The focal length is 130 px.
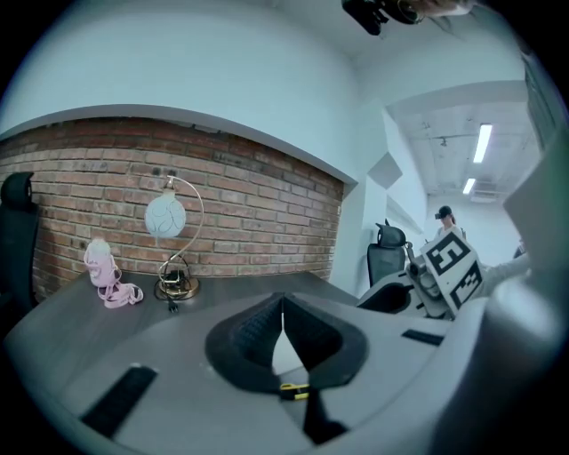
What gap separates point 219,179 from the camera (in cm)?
55.1

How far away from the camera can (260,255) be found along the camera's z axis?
0.690 metres

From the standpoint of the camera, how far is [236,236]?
0.618m

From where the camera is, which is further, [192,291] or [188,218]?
[188,218]

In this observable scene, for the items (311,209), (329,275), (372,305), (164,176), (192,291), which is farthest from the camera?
(329,275)

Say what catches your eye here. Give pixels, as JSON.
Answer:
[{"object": "person", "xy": [444, 222]}]

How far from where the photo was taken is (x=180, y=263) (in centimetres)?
49.4

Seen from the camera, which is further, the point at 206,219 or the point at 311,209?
the point at 311,209

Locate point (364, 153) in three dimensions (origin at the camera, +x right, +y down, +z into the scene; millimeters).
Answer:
(585, -543, 821)

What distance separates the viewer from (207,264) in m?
0.558

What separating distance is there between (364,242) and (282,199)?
0.643 m

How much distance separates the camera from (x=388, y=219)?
1591mm

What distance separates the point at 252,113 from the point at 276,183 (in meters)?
0.355

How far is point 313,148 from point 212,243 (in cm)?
68.3

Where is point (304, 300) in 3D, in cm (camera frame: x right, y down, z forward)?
(1.5, 5.5, 9.3)

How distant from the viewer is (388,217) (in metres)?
1.590

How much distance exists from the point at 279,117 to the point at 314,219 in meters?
0.612

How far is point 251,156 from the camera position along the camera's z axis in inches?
24.04
